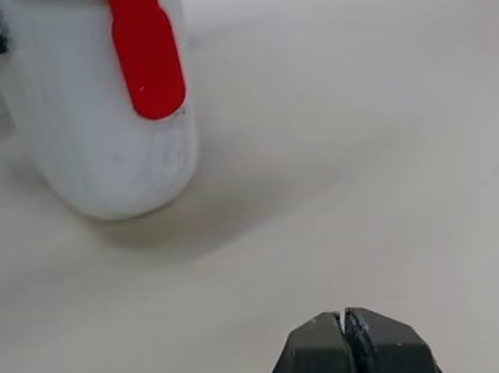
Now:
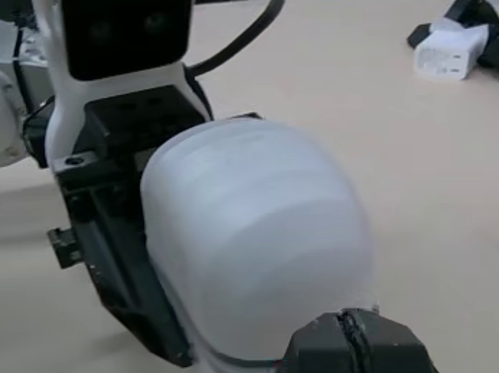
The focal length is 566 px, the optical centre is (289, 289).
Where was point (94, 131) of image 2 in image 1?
out of view
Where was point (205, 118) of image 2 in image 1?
out of view
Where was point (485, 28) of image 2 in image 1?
out of view
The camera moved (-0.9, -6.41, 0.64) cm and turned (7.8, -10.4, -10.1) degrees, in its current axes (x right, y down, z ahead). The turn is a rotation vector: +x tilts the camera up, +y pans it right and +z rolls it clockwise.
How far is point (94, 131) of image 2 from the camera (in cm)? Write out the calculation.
Same point in image 1: out of view, so can't triangulate
Estimated depth: about 18.9 cm
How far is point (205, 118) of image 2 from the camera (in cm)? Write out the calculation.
Same point in image 1: out of view, so can't triangulate
Estimated depth: about 20.4 cm
